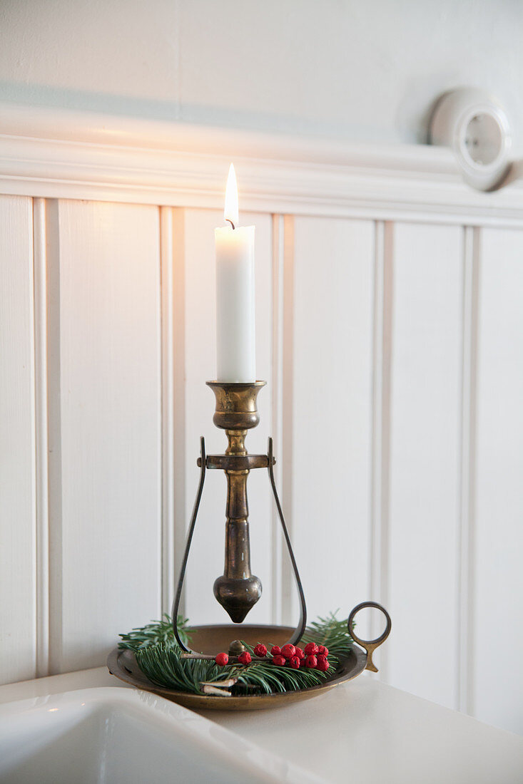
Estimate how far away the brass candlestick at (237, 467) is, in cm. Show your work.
Endpoints: (228, 382), (240, 624)
Real span ~ 14.8 cm
Span in the image = sqrt((240 - 228)**2 + (624 - 382)**2) = 242 px
Focal length ~ 1760 px
Depth = focal length * real span / span in the image = 1760 * 14.8 / 242 = 107.6 cm
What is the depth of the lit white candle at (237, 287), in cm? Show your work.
Endpoints: (232, 163), (234, 383)
Real span ~ 13.2 cm
Span in the image = sqrt((234 - 232)**2 + (383 - 163)**2) = 220 px
Depth = focal length * real span / span in the image = 1760 * 13.2 / 220 = 105.6 cm
